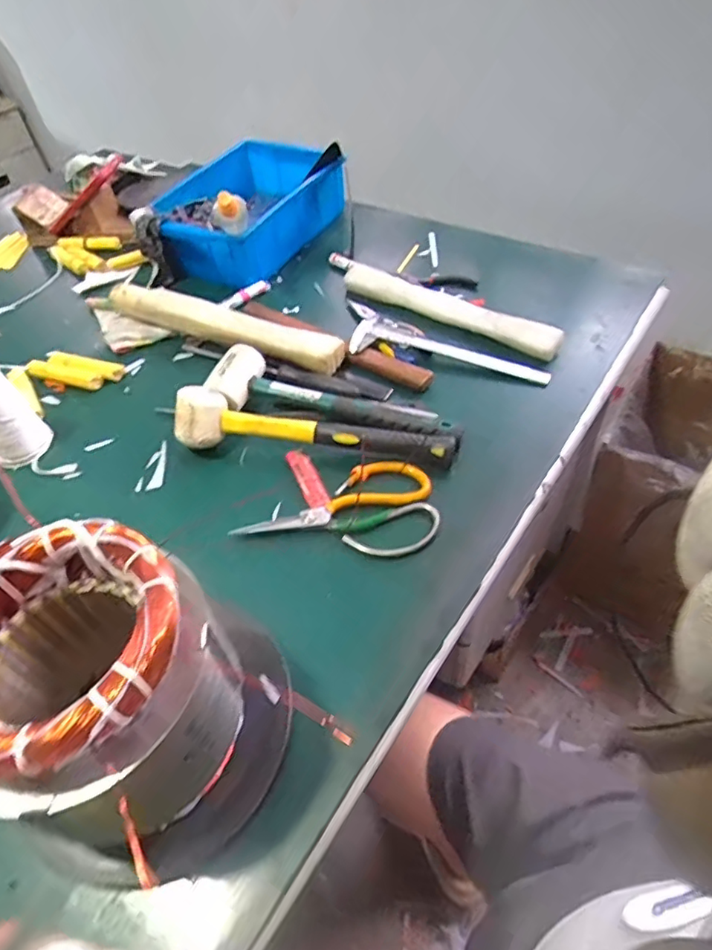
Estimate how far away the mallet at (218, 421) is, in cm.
56.9
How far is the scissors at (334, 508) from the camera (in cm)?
53.7
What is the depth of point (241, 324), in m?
0.68
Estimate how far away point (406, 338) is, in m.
0.66
